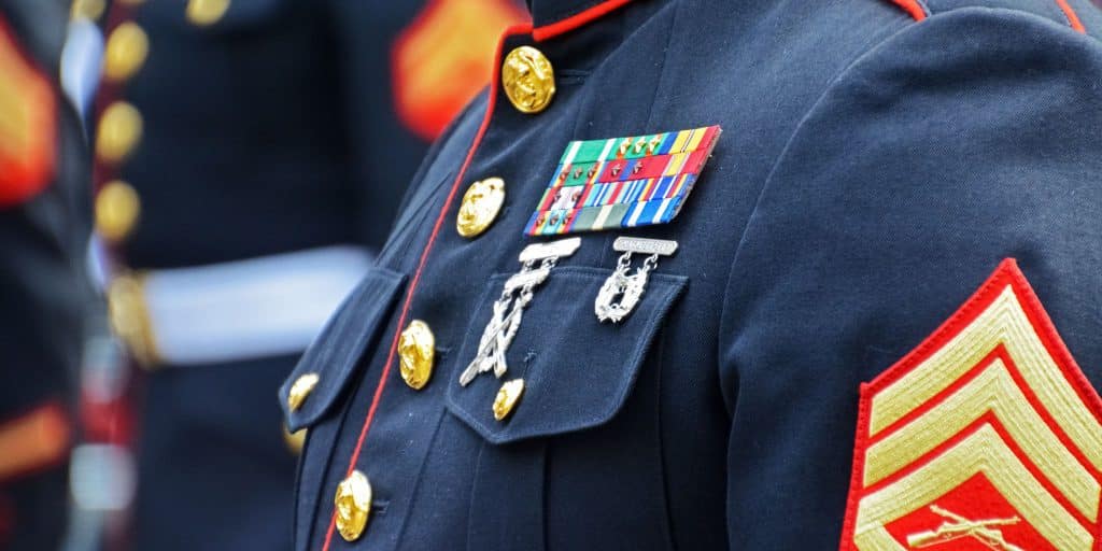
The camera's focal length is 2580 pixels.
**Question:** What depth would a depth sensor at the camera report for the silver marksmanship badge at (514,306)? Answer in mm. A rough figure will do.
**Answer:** That's 983 millimetres.

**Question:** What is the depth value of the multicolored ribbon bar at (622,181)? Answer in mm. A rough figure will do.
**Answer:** 971 millimetres from the camera.

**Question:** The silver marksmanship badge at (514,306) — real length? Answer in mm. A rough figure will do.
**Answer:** Roughly 67 millimetres at its longest.

